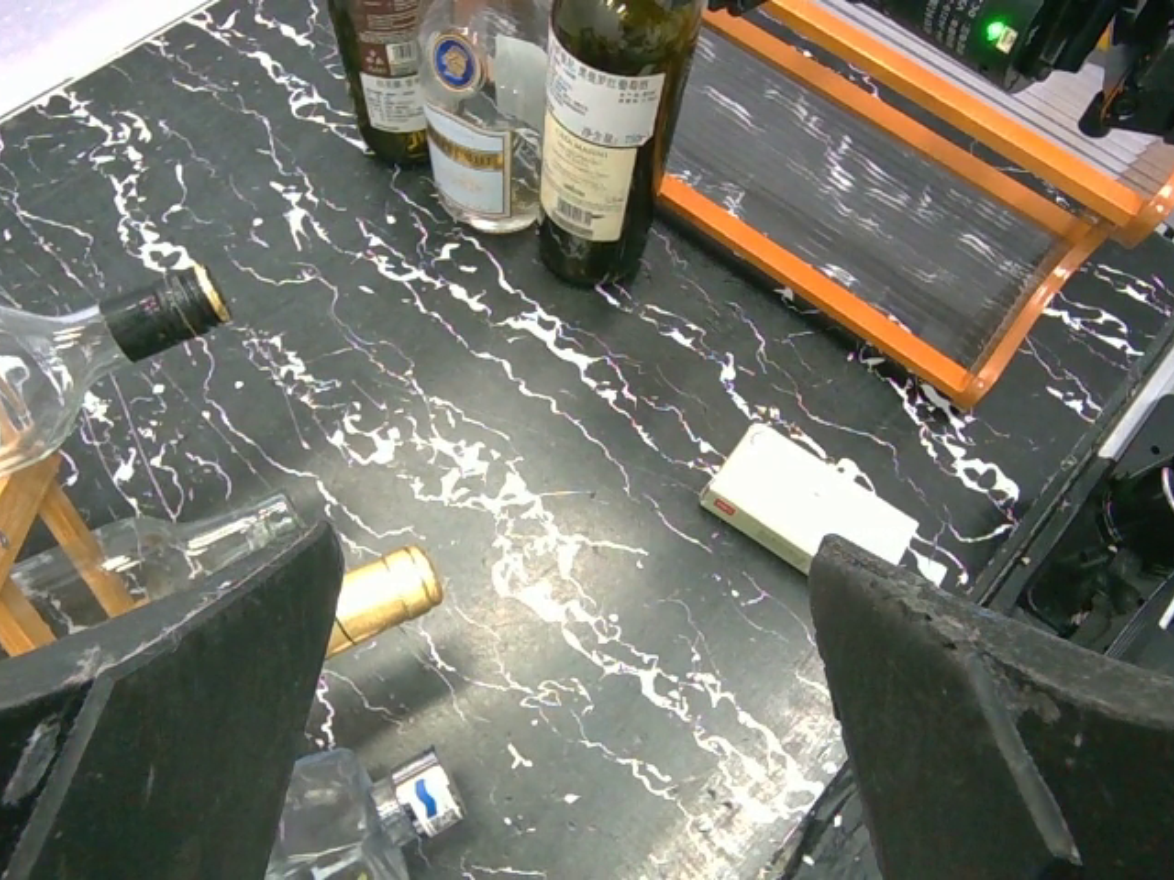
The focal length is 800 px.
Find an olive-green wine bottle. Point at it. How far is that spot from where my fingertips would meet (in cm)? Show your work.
Where the fingertips would meet: pixel (569, 542), depth ≈ 14.9 cm
Olive-green wine bottle: pixel (620, 44), depth ≈ 36.8 cm
Ahead = object depth − fingertip depth = 36.8 − 14.9 = 21.9 cm
Right of the fingertips ≈ 2.1 cm
Down from the fingertips ≈ -20.6 cm
Total distance = √(ahead² + right² + down²) = √(21.9² + 2.1² + (-20.6)²) = 30.1 cm
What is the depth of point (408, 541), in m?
0.465
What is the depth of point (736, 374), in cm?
52.4
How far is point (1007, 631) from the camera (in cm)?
9.5
